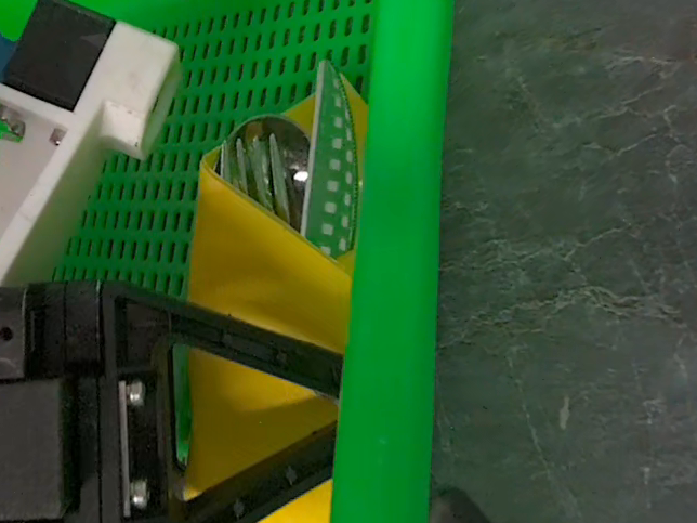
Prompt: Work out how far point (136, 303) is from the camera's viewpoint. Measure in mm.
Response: 171mm

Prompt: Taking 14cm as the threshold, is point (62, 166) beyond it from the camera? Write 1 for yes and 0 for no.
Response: 1

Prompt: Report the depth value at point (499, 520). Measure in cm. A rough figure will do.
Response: 22cm

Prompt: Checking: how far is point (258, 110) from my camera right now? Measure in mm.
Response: 276mm

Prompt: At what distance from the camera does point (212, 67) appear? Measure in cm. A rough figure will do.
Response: 29cm

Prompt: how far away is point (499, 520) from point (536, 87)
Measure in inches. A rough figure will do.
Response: 5in

